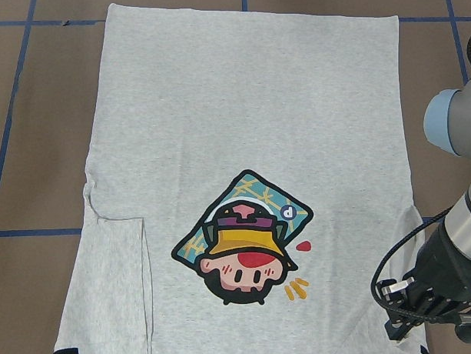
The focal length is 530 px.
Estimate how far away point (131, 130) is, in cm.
89.2
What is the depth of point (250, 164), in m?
0.875
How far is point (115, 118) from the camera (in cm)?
89.7
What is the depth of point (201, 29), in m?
0.977
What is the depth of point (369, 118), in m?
0.922
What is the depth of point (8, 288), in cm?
78.1
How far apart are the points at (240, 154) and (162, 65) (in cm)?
22.7
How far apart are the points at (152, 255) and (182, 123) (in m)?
0.228
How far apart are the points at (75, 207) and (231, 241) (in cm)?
25.3
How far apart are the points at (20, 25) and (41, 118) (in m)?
0.208
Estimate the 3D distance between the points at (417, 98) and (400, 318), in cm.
44.9
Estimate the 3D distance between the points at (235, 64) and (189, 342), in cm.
47.7
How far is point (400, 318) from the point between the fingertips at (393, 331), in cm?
4.7
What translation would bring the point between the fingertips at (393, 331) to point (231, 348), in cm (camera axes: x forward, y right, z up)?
9.4, -21.2, -5.5
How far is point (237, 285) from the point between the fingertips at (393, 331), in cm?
24.6
